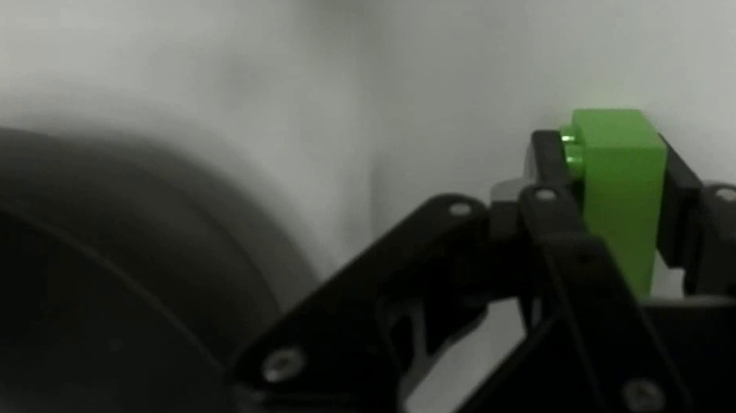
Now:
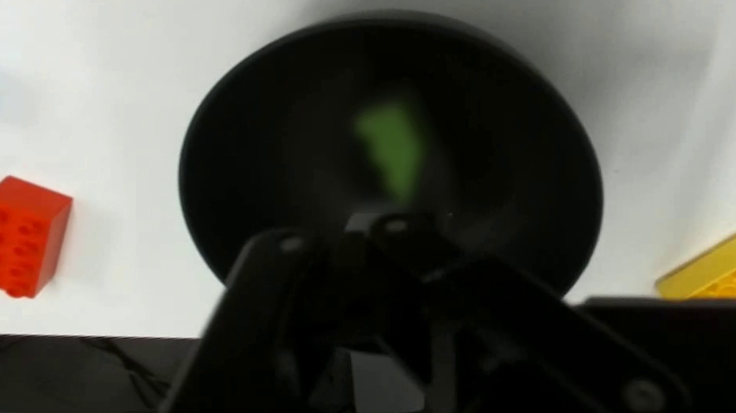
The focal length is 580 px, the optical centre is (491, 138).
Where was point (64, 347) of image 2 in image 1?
out of view
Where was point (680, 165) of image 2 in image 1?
hidden
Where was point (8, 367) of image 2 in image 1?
out of view
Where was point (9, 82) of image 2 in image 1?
out of view
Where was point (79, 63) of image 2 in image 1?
out of view
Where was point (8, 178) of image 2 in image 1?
out of view
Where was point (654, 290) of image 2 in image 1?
out of view
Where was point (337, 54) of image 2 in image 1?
out of view
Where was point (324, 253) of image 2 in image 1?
on the gripper
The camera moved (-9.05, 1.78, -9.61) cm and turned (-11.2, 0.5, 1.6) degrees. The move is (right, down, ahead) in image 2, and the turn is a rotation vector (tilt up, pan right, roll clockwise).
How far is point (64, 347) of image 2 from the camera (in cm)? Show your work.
Match in image 1: out of view, so can't triangulate
Depth by eye ≈ 135.5 cm
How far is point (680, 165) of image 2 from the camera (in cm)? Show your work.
Match in image 1: hidden, so can't triangulate
Depth by eye ≈ 30.5 cm
